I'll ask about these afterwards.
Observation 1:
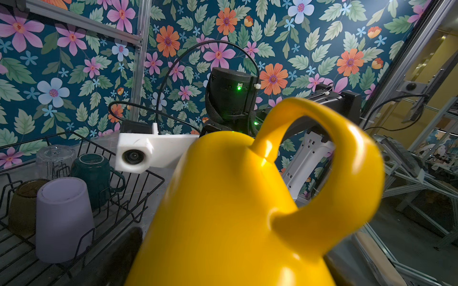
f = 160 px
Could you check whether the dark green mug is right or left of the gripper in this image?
left

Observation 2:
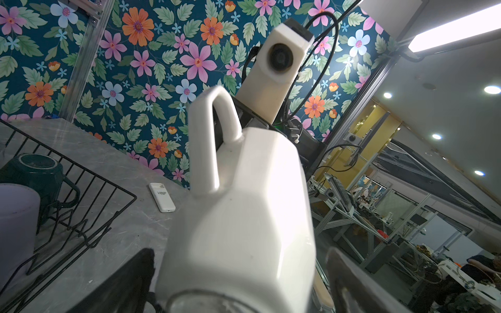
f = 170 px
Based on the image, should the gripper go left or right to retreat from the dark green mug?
right

